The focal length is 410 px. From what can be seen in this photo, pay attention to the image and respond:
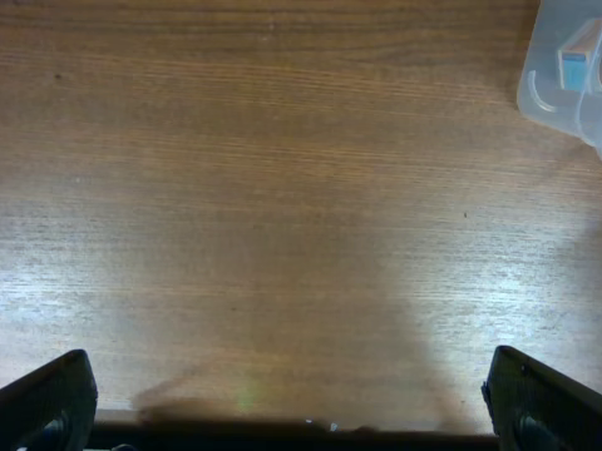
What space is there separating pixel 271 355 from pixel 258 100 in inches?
7.80

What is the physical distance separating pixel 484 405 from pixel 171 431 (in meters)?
0.278

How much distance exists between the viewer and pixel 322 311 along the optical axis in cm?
31.5

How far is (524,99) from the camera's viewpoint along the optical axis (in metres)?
0.249

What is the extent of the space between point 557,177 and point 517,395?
243 mm

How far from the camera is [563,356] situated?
33.5cm

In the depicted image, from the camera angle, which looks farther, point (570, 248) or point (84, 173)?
point (570, 248)

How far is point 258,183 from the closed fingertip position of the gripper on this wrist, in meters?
0.192

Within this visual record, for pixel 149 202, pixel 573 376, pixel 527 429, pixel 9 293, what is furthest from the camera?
pixel 573 376

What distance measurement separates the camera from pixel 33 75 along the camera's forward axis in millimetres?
247

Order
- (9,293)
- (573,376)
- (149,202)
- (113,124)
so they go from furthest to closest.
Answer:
(573,376) > (9,293) > (149,202) > (113,124)

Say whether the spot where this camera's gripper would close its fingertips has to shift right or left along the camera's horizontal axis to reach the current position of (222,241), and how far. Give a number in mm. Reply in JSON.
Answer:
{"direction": "left", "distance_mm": 54}

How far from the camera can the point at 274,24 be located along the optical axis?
0.239 m

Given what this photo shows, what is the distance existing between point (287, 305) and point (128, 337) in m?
0.131

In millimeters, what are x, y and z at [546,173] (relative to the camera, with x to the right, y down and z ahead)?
(166, -35, 276)

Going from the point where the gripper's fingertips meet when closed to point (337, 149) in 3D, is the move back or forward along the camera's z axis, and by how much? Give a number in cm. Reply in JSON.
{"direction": "forward", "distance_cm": 17.2}

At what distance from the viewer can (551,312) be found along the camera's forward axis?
318 mm

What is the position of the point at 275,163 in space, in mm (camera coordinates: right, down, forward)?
(-17, -41, 270)

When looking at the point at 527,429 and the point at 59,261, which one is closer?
the point at 527,429

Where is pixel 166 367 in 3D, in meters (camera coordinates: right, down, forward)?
(-0.111, 0.118, 0.333)

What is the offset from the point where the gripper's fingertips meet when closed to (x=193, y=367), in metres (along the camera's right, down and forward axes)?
(-0.086, 0.083, 0.239)

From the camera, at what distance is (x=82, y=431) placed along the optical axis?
0.291 feet

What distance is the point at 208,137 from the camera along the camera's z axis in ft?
0.863

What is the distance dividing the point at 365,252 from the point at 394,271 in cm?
2.7

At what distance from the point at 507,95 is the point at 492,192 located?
0.064 meters

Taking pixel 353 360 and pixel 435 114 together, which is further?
pixel 353 360

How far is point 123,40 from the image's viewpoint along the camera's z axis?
0.789 feet
